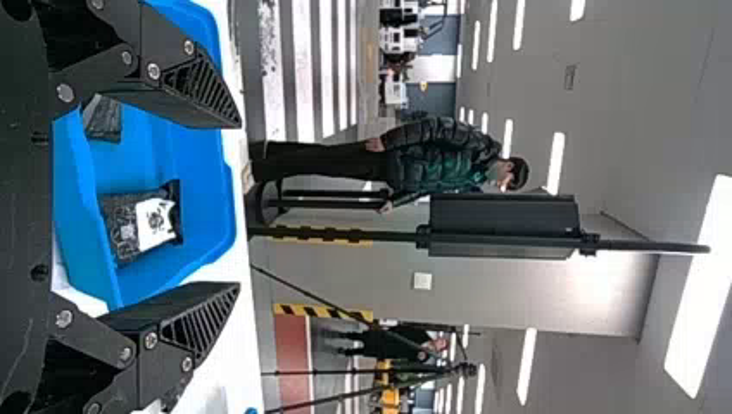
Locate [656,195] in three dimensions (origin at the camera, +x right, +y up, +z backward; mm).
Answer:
(2016, 68, -2569)

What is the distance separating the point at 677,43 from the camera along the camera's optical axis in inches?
97.32

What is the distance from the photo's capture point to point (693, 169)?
2.256 metres

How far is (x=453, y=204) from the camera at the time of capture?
6.180 feet

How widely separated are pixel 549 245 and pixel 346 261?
1.460m

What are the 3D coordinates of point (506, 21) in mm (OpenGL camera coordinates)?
(2387, 3142, -6317)

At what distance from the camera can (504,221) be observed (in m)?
1.826

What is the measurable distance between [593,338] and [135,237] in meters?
3.880

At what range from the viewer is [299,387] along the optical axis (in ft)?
12.246

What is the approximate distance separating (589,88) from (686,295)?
7.415 feet

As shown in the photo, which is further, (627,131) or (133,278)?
(627,131)

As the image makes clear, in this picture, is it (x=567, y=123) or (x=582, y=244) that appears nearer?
(x=582, y=244)

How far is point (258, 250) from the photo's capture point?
2.714 meters

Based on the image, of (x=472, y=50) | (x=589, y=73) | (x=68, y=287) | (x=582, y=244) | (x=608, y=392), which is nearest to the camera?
(x=68, y=287)

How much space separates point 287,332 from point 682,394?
2821mm

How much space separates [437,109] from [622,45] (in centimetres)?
451.6

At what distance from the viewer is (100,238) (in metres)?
0.319

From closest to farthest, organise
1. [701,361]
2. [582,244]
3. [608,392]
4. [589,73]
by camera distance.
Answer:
[582,244] → [701,361] → [608,392] → [589,73]

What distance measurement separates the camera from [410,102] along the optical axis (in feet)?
24.749

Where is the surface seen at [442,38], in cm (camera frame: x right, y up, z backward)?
(146.2, 320.3, -712.8)

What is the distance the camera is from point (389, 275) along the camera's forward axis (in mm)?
2762

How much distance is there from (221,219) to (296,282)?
244.1cm
